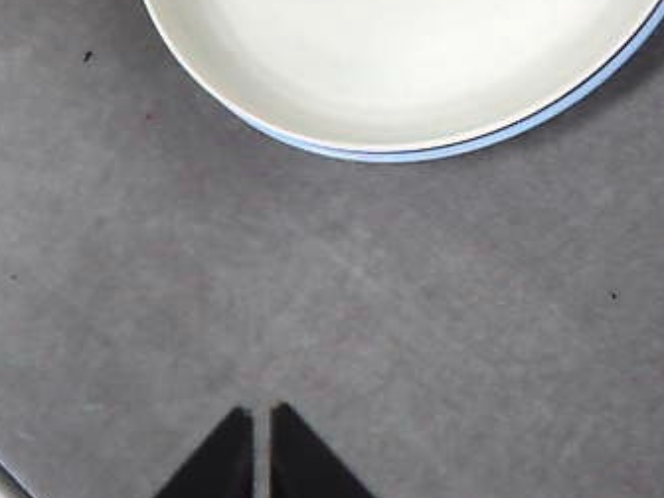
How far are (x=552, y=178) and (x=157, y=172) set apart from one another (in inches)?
6.04

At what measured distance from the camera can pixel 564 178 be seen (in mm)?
314

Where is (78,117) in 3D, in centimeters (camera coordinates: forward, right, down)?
(37.3, -10.9, -5.6)

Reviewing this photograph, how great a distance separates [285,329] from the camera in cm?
33.1

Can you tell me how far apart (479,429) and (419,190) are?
0.086 m

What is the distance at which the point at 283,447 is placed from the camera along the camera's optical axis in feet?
0.357

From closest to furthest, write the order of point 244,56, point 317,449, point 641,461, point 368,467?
1. point 317,449
2. point 641,461
3. point 368,467
4. point 244,56

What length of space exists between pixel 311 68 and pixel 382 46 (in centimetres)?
2.8

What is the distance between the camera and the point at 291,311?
1.089ft

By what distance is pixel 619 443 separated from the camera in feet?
0.966

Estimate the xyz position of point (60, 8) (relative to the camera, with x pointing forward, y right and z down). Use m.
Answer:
(0.387, -0.121, -0.107)

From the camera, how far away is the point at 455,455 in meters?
0.306

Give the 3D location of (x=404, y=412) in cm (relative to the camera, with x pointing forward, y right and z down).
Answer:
(31.4, 2.5, 5.6)

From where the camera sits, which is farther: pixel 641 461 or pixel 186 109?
pixel 186 109

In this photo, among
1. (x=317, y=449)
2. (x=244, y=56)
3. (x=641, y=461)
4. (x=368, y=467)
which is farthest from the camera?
(x=244, y=56)

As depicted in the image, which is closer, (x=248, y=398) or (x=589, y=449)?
(x=589, y=449)

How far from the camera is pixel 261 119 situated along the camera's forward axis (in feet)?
1.049

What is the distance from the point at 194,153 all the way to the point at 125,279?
0.058 metres

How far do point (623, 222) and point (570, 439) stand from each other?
0.074 metres

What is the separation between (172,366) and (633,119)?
18.8 cm

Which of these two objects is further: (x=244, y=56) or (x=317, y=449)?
(x=244, y=56)

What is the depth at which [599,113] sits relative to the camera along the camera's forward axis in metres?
0.315

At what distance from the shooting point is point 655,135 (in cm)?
30.9
